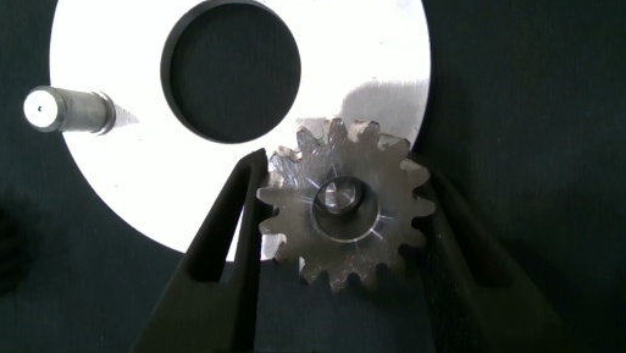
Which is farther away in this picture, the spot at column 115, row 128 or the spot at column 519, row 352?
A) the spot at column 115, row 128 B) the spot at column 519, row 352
A)
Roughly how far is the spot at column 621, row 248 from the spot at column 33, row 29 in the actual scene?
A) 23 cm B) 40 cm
A)
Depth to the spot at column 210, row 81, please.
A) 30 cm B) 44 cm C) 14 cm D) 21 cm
C)
